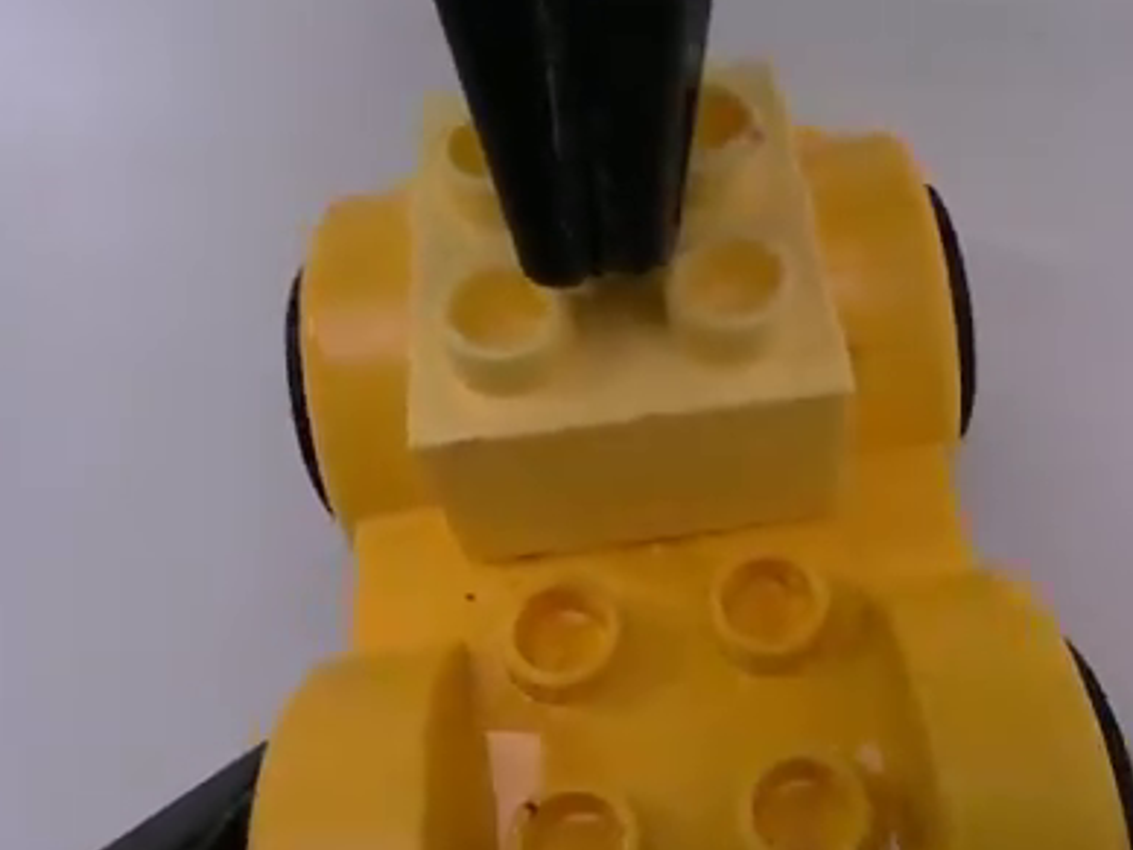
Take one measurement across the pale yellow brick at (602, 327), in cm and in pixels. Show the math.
True size ≈ 3.2 cm
Opposite edges: (409, 369), (831, 279)
Size in the image = sqrt((831 - 409)^2 + (369 - 279)^2) = 431 px
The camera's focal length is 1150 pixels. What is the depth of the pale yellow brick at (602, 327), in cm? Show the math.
Depth = focal length * true size / size in the image = 1150 * 3.2 / 431 = 8.5 cm
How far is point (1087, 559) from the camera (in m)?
0.116
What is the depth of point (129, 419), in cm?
13.0
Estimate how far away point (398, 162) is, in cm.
15.2
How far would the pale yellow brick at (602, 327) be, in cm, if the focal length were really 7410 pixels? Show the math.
Depth = focal length * true size / size in the image = 7410 * 3.2 / 431 = 55.0 cm
